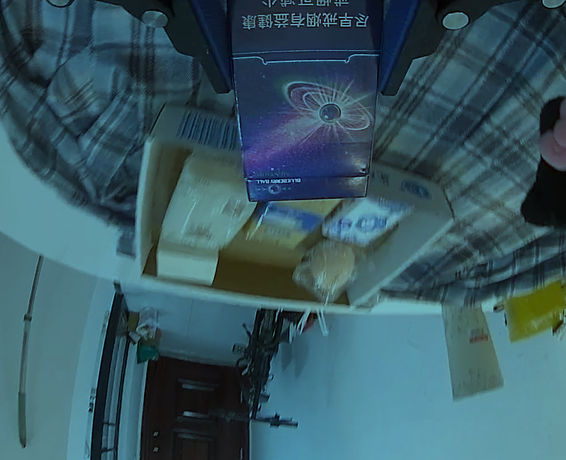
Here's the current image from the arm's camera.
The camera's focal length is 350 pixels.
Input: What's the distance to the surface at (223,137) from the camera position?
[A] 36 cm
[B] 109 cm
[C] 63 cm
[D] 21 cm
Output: D
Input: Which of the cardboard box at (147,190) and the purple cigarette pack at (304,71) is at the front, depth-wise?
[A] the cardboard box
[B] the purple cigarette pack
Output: B
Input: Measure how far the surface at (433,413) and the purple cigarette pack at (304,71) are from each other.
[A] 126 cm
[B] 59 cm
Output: A
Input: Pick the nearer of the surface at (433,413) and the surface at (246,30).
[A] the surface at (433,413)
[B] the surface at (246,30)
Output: B
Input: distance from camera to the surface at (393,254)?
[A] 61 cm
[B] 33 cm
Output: B
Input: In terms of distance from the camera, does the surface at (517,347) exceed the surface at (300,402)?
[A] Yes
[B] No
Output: B
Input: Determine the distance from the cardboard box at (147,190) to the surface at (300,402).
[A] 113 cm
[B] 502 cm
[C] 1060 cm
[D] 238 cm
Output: D
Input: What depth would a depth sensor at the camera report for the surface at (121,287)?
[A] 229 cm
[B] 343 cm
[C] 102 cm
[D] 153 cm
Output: A
